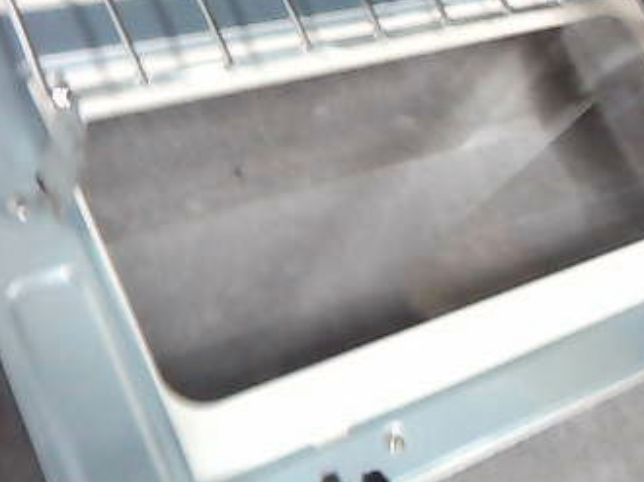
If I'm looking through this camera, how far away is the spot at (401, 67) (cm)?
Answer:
Maybe 35.4 cm.
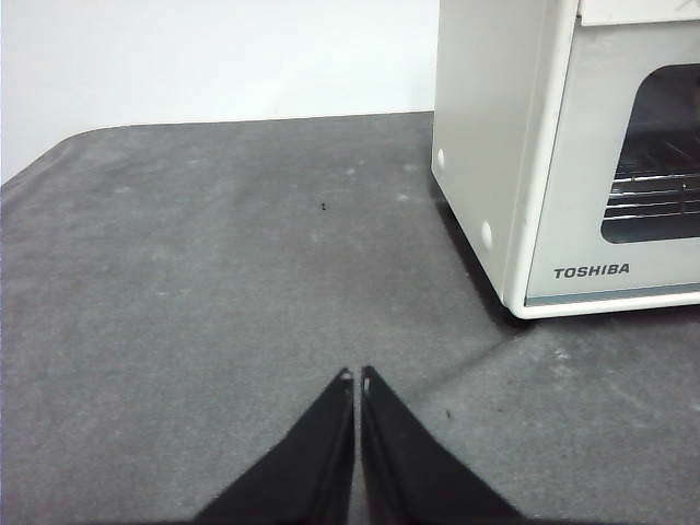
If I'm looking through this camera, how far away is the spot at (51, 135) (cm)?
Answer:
Maybe 68.3 cm.
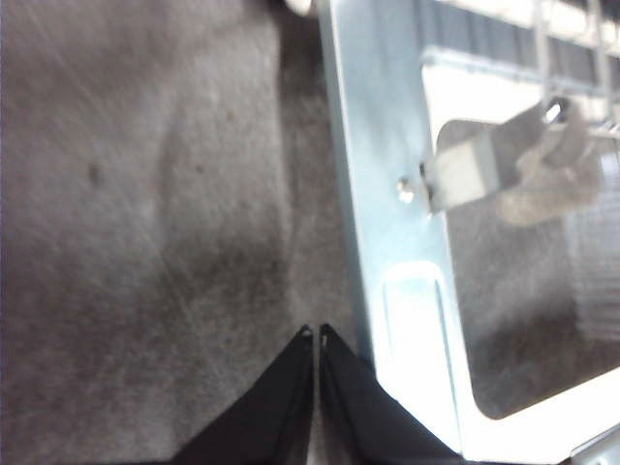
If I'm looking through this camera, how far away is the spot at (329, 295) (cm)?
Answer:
Maybe 15.1 cm.
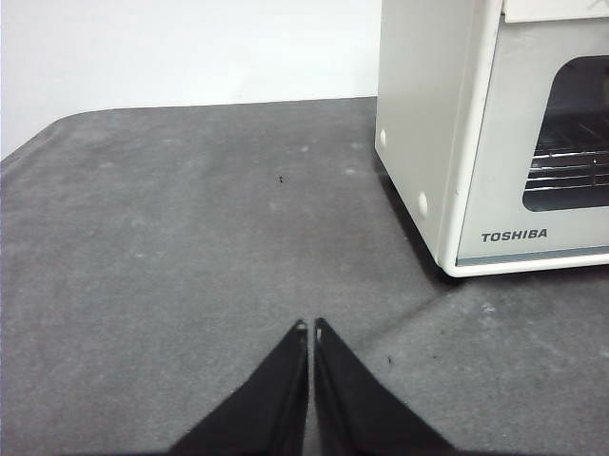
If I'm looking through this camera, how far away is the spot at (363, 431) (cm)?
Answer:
Maybe 6.9 cm.
